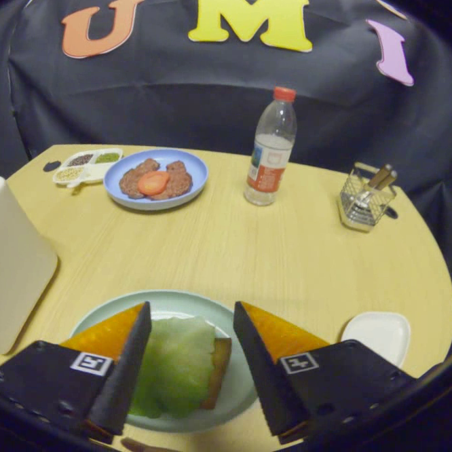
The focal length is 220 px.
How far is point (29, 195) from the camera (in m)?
0.398
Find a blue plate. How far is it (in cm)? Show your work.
Location: (165, 155)
Endpoints: (104, 184), (207, 175)
Size in pixels = sqrt((207 - 104)^2 + (184 - 175)^2) = 103 px
Physical size: about 20.9 cm
Distance from the camera = focal length * physical size / size in pixels = 220 * 20.9 / 103 = 44.6 cm
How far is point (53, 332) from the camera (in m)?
0.181
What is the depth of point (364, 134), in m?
0.504
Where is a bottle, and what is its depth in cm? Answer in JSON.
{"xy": [277, 123], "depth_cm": 27.8}
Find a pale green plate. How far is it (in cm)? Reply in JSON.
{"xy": [172, 303], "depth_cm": 22.1}
